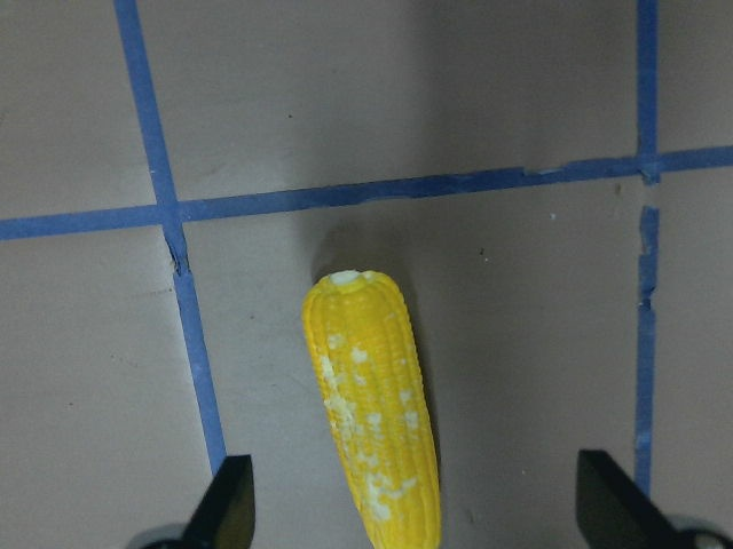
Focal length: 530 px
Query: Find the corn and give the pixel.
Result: (373,411)
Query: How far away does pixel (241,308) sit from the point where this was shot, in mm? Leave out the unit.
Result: 271
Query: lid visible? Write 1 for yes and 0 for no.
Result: 0
